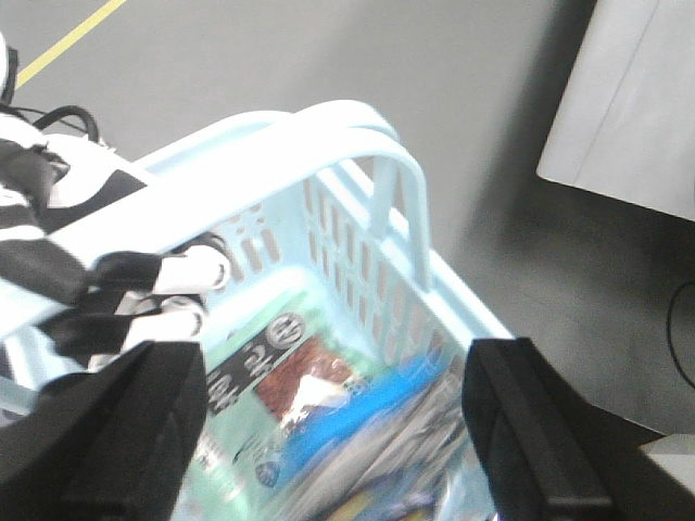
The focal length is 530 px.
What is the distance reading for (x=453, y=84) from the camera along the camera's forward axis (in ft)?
5.060

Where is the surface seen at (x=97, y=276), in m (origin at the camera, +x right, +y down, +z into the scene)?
(-0.078, 0.013, 0.177)

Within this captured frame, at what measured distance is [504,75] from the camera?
152.8 cm

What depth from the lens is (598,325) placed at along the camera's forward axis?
1.091 m

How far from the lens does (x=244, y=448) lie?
34.2cm

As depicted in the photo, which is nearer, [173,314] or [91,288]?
[91,288]

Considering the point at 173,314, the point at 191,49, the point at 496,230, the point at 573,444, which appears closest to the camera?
the point at 573,444

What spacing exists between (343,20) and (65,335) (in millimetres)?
1743

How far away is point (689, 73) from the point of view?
2.182ft

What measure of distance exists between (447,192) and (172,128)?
2.606ft

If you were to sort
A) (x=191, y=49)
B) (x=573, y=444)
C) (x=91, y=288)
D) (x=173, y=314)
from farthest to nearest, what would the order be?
(x=191, y=49) > (x=173, y=314) > (x=91, y=288) > (x=573, y=444)

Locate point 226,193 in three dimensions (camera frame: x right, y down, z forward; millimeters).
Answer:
(-39, -16, 192)

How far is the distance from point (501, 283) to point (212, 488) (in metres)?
0.934

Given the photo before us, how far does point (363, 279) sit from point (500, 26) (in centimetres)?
152.4

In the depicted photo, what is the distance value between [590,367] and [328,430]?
930 millimetres

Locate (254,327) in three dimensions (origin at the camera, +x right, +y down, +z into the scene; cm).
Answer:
(-6.0, 6.8, 40.1)

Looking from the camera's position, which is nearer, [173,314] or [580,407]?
[580,407]

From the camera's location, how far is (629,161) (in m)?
0.793

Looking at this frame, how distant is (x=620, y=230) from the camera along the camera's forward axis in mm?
1206

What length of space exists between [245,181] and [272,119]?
0.156m

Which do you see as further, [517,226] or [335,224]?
[517,226]

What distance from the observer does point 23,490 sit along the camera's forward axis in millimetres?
63

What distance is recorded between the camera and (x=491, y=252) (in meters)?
1.211
